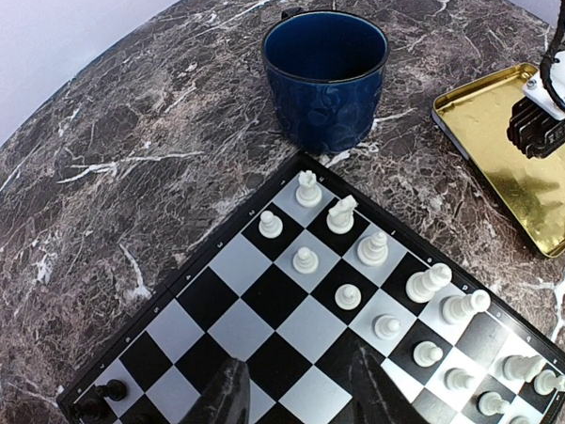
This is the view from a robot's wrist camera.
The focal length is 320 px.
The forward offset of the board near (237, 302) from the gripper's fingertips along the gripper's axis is 92 mm.
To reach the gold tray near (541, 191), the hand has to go right.
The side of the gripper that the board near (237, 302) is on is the left.
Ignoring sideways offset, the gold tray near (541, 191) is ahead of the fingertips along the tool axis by 148 mm.
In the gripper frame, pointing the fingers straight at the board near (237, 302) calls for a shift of 39 mm left and 54 mm down.
